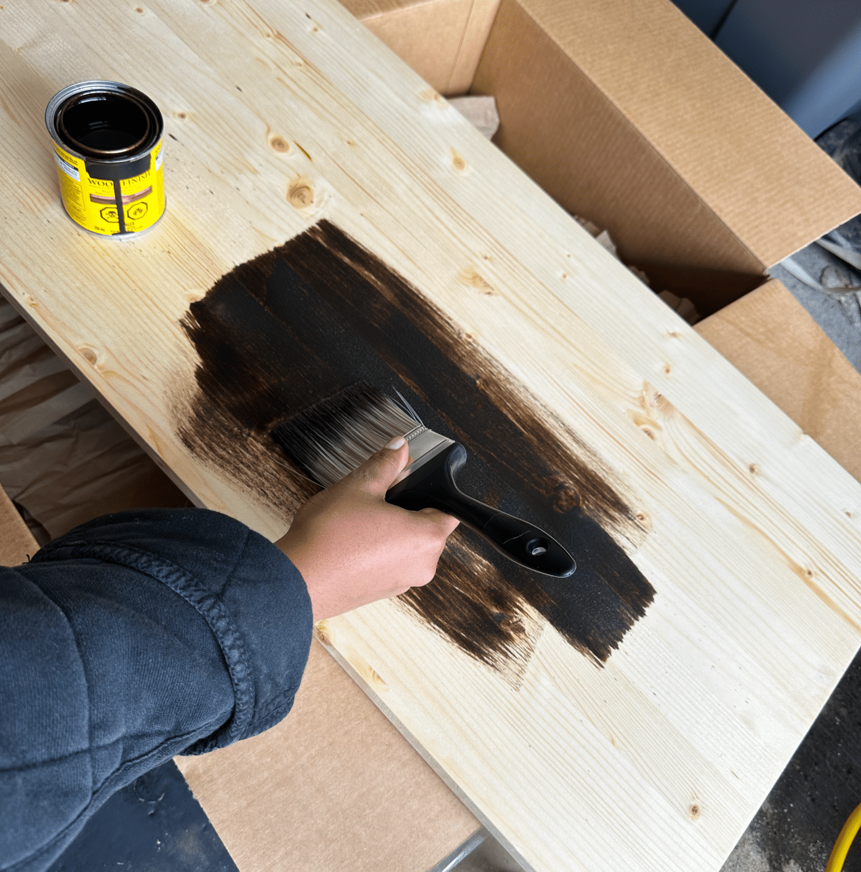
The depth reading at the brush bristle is 73.9 cm.
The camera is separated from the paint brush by 69.8 cm.
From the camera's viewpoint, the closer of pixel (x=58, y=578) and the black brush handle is pixel (x=58, y=578).
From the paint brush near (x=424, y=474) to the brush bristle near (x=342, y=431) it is 7.9 cm.
